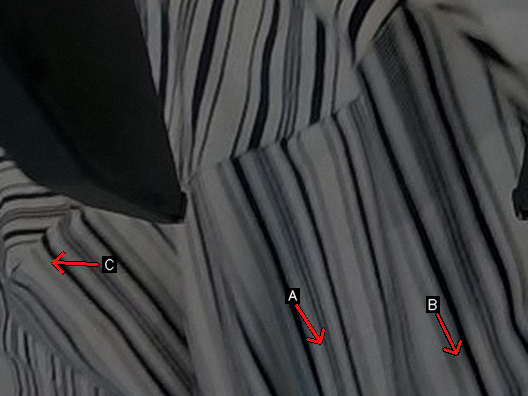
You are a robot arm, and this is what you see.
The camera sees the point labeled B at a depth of 6 inches.
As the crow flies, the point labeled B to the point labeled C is 7 inches.
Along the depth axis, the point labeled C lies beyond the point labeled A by 3 inches.
